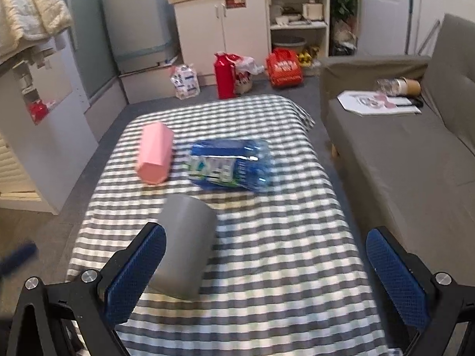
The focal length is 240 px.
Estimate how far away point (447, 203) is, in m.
0.525
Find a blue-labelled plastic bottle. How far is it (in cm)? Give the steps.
Location: (219, 162)
Edges: (188, 164), (271, 165)
Size in pixels = √((271 - 188)² + (165 - 164)²) = 83 px
Physical size ≈ 11.4 cm
Distance from the camera = focal length · physical size / size in pixels = 240 · 11.4 / 83 = 33.0 cm
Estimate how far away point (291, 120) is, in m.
0.482
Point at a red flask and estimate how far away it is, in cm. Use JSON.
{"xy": [223, 67], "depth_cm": 149.2}
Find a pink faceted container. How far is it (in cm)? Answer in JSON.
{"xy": [158, 137], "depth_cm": 36.9}
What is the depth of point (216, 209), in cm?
32.4
